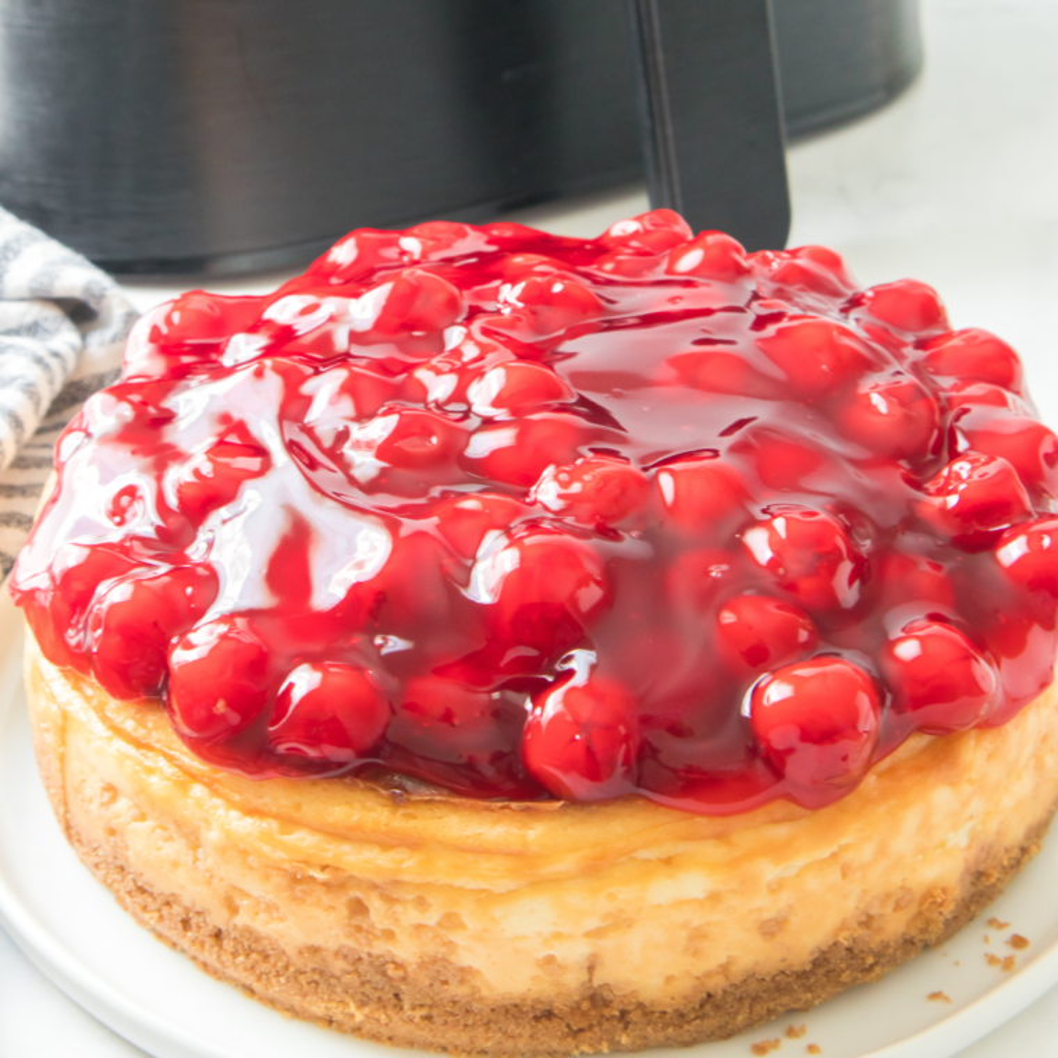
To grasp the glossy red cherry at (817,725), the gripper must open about 18 mm.
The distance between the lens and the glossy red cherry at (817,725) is 291 mm.
